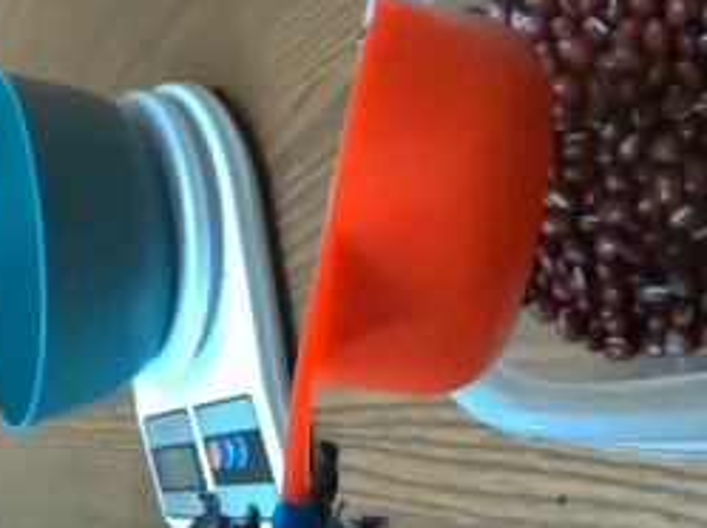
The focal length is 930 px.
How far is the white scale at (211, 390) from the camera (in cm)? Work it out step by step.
Physical span ≈ 19.2 cm
Opposite edges: (198, 85), (214, 491)
Apparent span = √((214 − 198)² + (491 − 85)²) = 406 px
Depth = focal length × physical span ÷ apparent span = 930 × 19.2 ÷ 406 = 44.0 cm
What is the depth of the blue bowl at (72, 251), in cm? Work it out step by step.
Physical span ≈ 13.8 cm
Opposite edges: (63, 86), (75, 407)
Apparent span = √((75 − 63)² + (407 − 86)²) = 321 px
Depth = focal length × physical span ÷ apparent span = 930 × 13.8 ÷ 321 = 40.0 cm
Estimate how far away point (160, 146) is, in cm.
41.4
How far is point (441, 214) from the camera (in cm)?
12.4
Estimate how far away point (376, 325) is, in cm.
12.7
